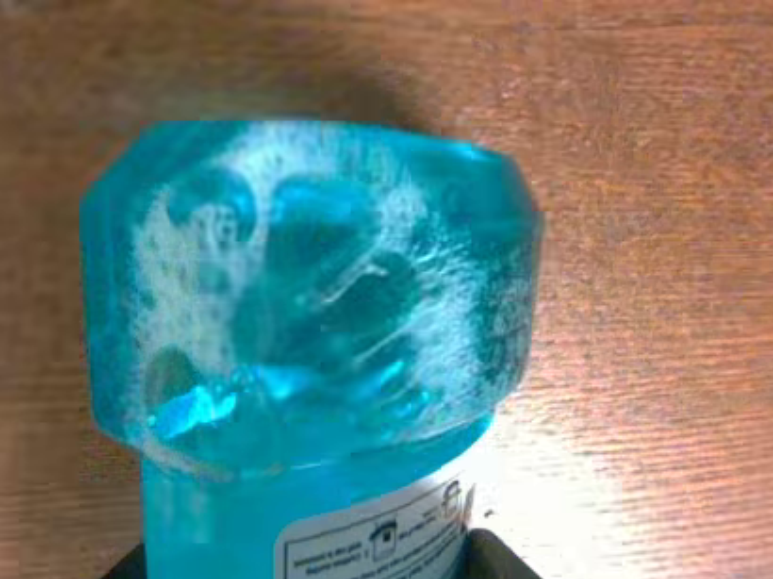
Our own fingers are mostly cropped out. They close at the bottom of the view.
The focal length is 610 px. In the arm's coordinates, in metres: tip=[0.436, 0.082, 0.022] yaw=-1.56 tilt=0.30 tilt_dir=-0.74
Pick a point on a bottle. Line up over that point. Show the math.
Bottle: at (304, 323)
Going straight down, the gripper lands at: (313, 561)
Error right in the picture ≈ -0.005 m
Error up in the picture ≈ 0.042 m
Picture right, in the arm's axes = (cos(yaw), sin(yaw)) = (cos(-1.56), sin(-1.56)) = (0.011, -1.000)
Picture up, in the arm's axes = (-sin(yaw), cos(yaw)) = (1.000, 0.011)
Move = error right × picture right + error up × picture up = -0.005 × (0.011, -1.000) + 0.042 × (1.000, 0.011) = (0.042, 0.005) m
Target = tip + move = (0.436, 0.082) + (0.042, 0.005) = (0.478, 0.087) m
Distance to move = √(0.042² + 0.005²) = 0.042 m
Already lined up (within 0.02 m)? 0.042 ≥ 0.02, so no
